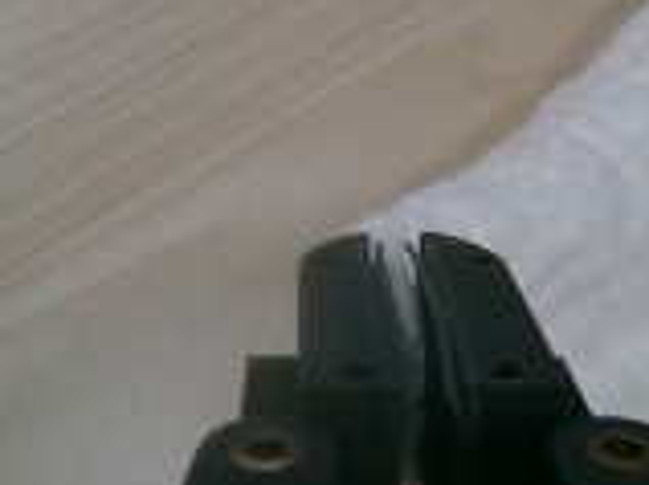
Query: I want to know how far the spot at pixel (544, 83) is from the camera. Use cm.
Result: Approximately 18.4 centimetres.
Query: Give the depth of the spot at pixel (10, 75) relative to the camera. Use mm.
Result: Approximately 157 millimetres.
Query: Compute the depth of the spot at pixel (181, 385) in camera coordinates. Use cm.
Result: Somewhere near 13.1 centimetres.
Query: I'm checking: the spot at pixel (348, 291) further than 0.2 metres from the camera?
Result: No
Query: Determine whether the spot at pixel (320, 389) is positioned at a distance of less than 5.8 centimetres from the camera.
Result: No
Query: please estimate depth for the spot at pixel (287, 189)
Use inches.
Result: It's about 6.1 inches away.
